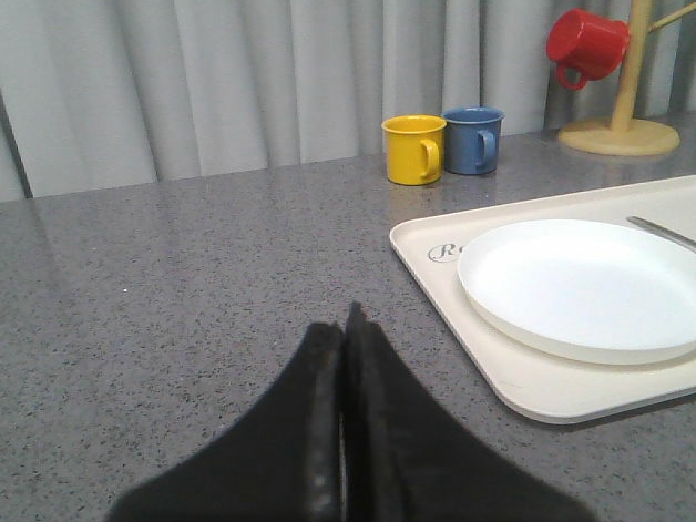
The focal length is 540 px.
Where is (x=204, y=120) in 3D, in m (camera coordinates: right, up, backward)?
(-0.186, 0.182, -0.698)

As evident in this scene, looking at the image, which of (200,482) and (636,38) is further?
(636,38)

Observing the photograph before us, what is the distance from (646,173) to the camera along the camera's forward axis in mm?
646

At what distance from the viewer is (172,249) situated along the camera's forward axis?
0.543 metres

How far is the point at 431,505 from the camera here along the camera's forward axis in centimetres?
5.8

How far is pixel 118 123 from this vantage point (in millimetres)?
678

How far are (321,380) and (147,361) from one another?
332mm

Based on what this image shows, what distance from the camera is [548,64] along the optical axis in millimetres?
779

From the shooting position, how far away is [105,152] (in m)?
0.692

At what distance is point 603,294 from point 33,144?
2.153ft

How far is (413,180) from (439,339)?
1.013ft

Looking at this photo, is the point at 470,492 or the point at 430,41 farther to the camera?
the point at 430,41

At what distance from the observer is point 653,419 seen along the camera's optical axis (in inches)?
12.32

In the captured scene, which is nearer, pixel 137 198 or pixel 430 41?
pixel 137 198

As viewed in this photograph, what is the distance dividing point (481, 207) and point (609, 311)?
219mm

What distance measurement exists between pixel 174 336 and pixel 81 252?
20.6cm

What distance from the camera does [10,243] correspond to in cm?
58.0

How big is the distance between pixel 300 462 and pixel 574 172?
2.230 ft

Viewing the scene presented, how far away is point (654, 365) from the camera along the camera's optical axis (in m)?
0.349

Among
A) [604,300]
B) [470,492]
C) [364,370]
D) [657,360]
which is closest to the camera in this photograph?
[470,492]

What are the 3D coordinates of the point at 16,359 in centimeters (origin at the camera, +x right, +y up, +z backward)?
(-24.0, -7.1, -40.0)

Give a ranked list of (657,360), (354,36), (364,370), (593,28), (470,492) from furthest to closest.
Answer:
(354,36)
(593,28)
(657,360)
(364,370)
(470,492)

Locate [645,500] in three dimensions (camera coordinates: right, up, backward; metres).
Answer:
(0.143, -0.115, -0.269)
